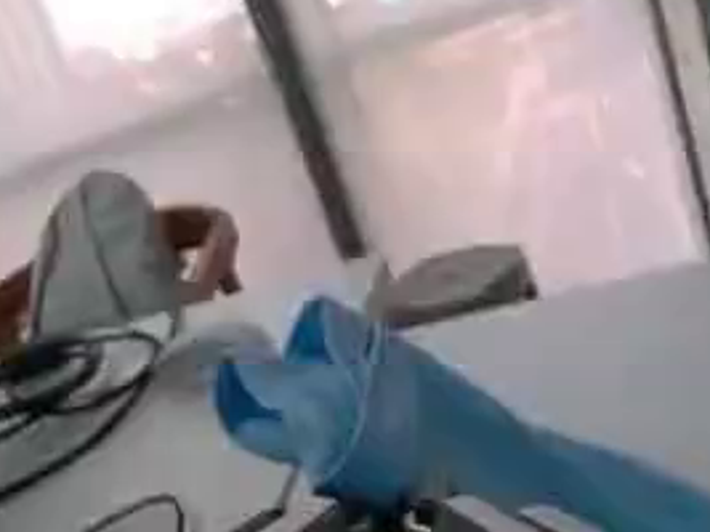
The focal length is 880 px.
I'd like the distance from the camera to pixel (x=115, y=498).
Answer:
0.58 meters.
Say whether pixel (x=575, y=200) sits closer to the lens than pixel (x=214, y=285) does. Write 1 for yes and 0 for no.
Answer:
0
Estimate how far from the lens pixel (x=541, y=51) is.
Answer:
1.65 meters.
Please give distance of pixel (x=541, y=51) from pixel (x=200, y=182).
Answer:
0.79 meters.
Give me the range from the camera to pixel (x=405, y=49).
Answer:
1.73 meters.
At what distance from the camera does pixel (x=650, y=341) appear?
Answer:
0.54 meters.
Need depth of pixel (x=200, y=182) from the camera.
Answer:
1.96 meters.
